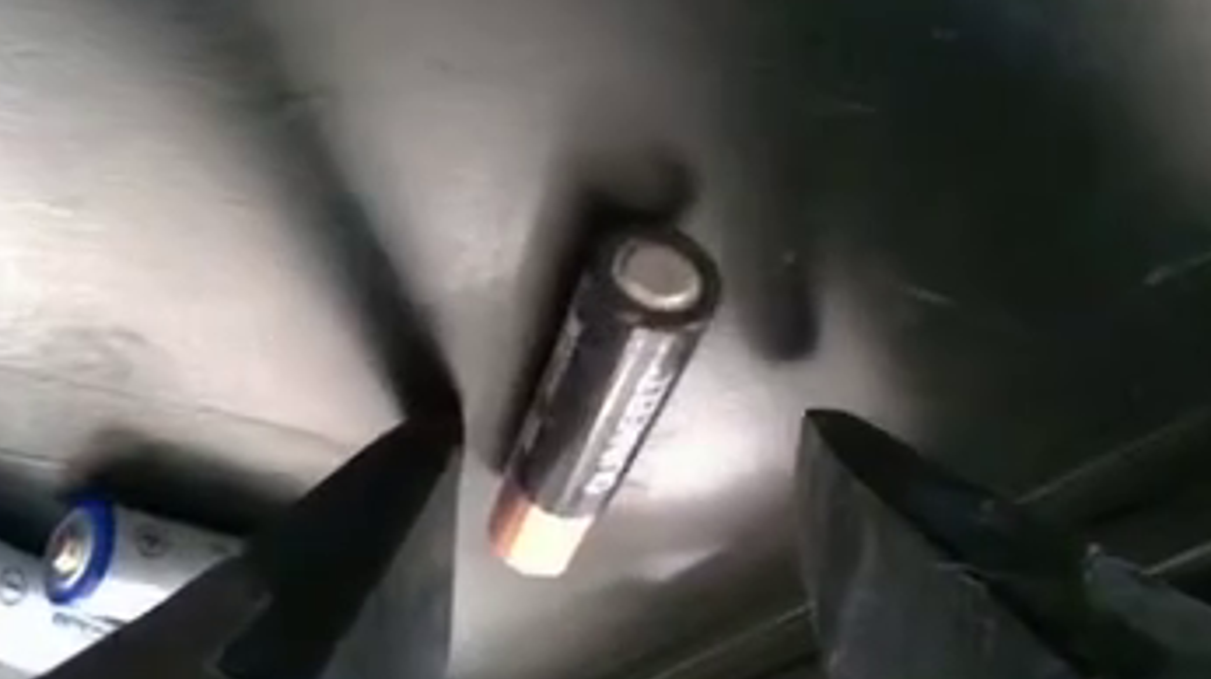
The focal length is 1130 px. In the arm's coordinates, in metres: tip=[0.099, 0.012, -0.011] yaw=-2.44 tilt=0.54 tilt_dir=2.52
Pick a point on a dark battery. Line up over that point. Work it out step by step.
Dark battery: pixel (600, 393)
Where the gripper would land: (623, 462)
Offset right in the picture ≈ -0.004 m
Offset up in the picture ≈ 0.019 m
Picture right, in the arm's axes = (cos(yaw), sin(yaw)) = (cos(-2.44), sin(-2.44)) = (-0.764, -0.645)
Picture up, in the arm's axes = (-sin(yaw), cos(yaw)) = (0.645, -0.764)
Move = offset right × picture right + offset up × picture up = -0.004 × (-0.764, -0.645) + 0.019 × (0.645, -0.764) = (0.015, -0.012) m
Goal = tip + move = (0.099, 0.012) + (0.015, -0.012) = (0.114, 0.000) m
Distance to move = √(0.015² + (-0.012)²) = 0.019 m
Lined up to begin with (within 0.02 m)? 0.019 < 0.02, so yes
